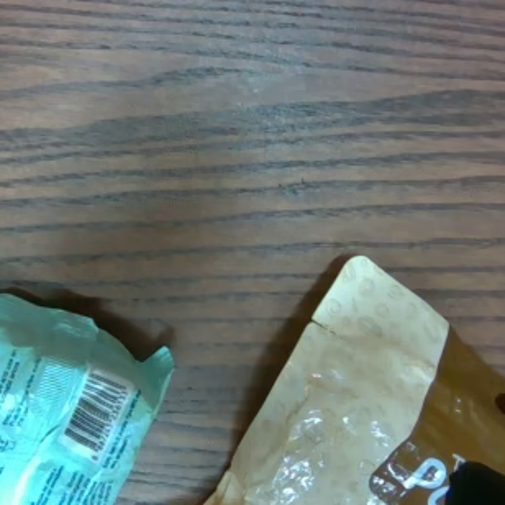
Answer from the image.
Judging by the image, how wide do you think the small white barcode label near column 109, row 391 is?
approximately 1.4 centimetres
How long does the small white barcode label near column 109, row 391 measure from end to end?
approximately 2.8 centimetres
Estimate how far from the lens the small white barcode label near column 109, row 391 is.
approximately 16.8 centimetres
